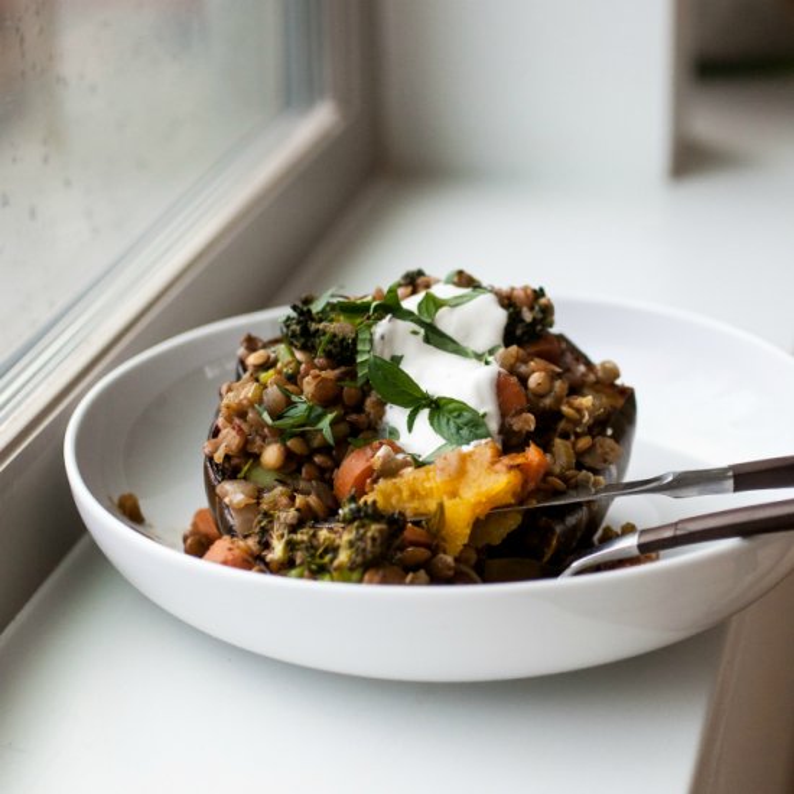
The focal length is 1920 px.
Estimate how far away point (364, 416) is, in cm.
58.5
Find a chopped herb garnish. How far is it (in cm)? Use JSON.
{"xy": [420, 400], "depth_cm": 57.4}
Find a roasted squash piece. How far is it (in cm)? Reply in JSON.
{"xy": [461, 488], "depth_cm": 54.3}
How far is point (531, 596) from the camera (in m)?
0.498
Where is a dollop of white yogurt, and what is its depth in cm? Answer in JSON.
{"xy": [445, 364], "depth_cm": 59.1}
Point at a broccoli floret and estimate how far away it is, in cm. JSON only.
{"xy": [331, 544], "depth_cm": 52.9}
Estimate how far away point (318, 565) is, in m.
0.526
